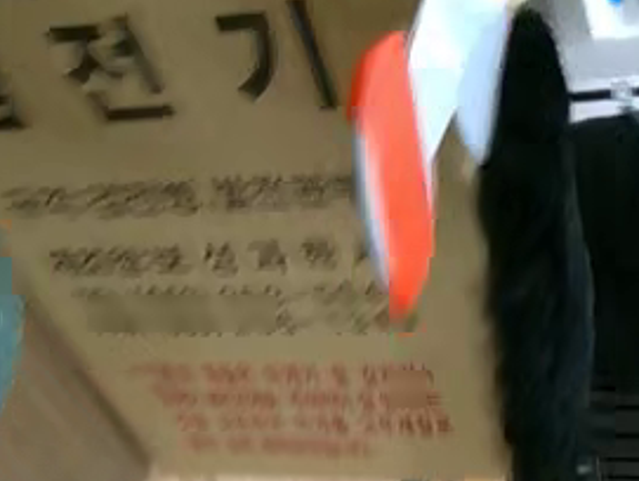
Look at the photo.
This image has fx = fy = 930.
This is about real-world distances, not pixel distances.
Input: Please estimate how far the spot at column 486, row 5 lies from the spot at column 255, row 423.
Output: approximately 11.6 centimeters
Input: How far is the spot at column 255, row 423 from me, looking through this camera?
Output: approximately 22.7 centimeters
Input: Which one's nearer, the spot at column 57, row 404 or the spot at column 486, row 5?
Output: the spot at column 486, row 5
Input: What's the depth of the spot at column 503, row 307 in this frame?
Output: approximately 17.2 centimeters
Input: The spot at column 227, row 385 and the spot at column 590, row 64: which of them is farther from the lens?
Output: the spot at column 590, row 64
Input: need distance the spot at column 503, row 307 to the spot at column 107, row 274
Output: approximately 8.0 centimeters
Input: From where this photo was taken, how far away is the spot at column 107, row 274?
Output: approximately 19.5 centimeters
